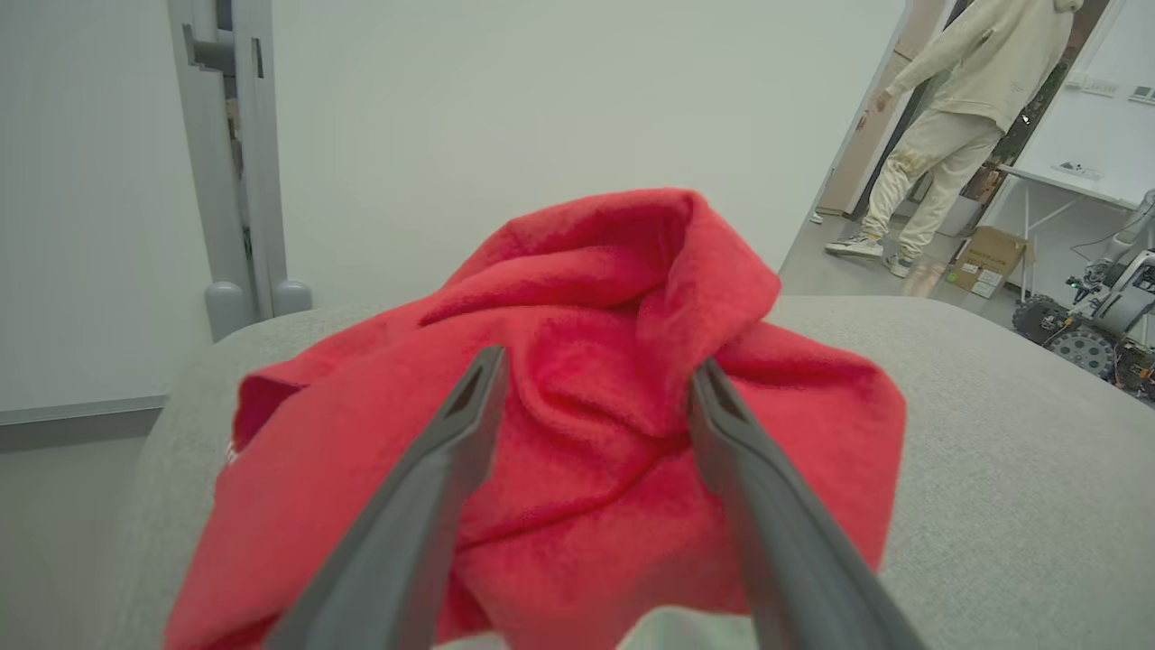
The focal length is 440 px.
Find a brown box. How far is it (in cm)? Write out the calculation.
Pixel: (993, 251)
Edges: (964, 244), (1007, 276)
Apparent size = √((1007 − 964)² + (276 − 244)²) = 54 px
True size ≈ 30.7 cm
Depth = focal length × true size ÷ apparent size = 440 × 30.7 ÷ 54 = 250.1 cm
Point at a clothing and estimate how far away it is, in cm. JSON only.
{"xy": [619, 290], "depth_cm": 13.8}
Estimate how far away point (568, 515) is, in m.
0.110
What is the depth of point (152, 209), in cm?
45.5
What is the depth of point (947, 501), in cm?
28.4
